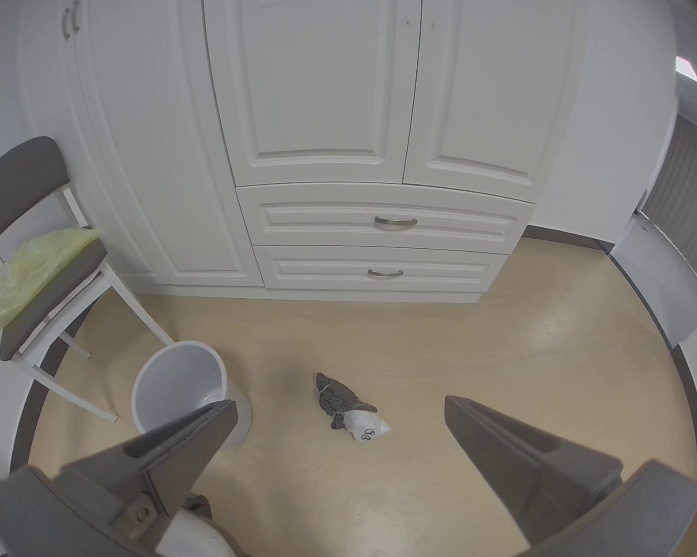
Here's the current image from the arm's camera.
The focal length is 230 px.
Given the surface at <433, 391> and the surface at <263, 133>, return the one closer to the camera.
That's the surface at <263, 133>.
For this image, determine the depth of the surface at <256, 319>.
Around 0.757 m.
In this picture, how far from the camera is the surface at <163, 145>?
That's 0.390 m.
Say the depth of the surface at <525, 321>.
Approximately 0.784 m.
Estimate the distance between the camera and the surface at <271, 207>.
0.538 m or so.
What depth would a depth sensor at the camera report for the surface at <192, 302>?
0.792 m.
